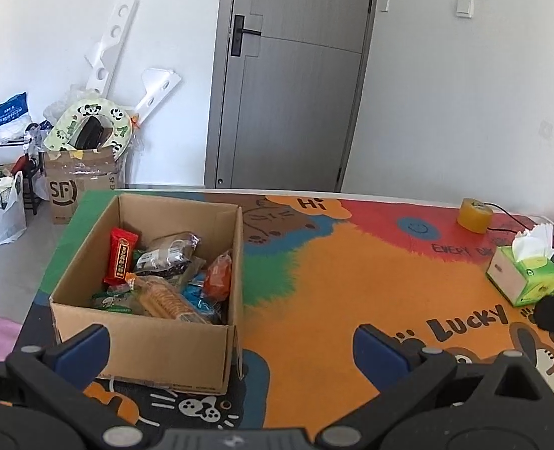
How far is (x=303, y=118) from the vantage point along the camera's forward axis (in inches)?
82.55

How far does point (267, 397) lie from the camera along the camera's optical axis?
32.9cm

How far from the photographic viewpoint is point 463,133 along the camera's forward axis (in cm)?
127.3

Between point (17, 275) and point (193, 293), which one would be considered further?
point (17, 275)

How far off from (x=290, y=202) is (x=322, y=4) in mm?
1605

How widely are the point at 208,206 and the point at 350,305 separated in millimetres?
220

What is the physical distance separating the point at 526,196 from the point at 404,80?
2.969 feet

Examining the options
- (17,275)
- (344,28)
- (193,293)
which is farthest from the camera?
(344,28)

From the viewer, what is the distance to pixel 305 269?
0.52 metres

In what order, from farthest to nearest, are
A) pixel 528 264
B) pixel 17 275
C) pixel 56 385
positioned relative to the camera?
1. pixel 17 275
2. pixel 528 264
3. pixel 56 385

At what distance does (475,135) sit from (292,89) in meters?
1.09

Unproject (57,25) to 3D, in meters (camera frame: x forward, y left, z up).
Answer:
(1.496, 1.104, 1.066)

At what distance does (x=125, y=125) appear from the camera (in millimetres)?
1576

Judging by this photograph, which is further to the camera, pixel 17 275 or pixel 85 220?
pixel 17 275

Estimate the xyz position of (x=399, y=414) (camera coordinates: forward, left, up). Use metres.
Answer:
(0.067, -0.026, -0.038)

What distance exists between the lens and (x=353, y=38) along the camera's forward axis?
6.295 feet

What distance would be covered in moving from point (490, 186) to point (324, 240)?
882 millimetres

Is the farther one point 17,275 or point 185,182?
point 185,182

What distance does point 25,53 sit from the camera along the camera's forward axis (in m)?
1.51

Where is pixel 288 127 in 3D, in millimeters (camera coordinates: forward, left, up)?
(2106, -71, 560)

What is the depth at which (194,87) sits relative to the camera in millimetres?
1861

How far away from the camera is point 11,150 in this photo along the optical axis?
1.66 m

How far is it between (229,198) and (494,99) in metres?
1.03
